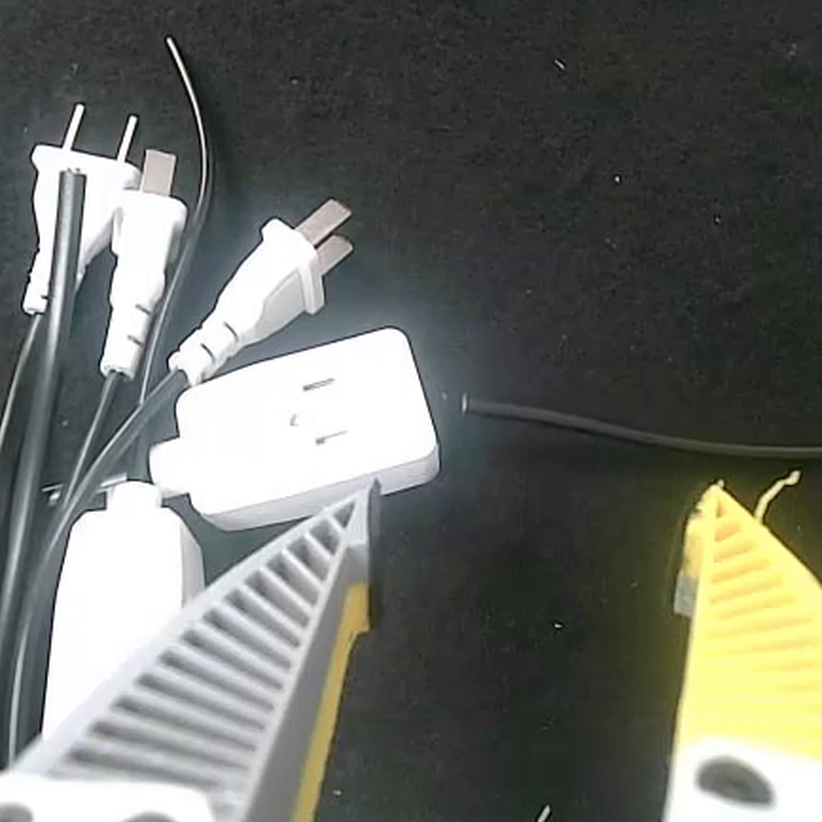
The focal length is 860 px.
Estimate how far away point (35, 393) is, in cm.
18.7
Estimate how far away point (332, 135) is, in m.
0.232
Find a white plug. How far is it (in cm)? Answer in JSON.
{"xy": [283, 434], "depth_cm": 17.2}
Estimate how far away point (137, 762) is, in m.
0.078
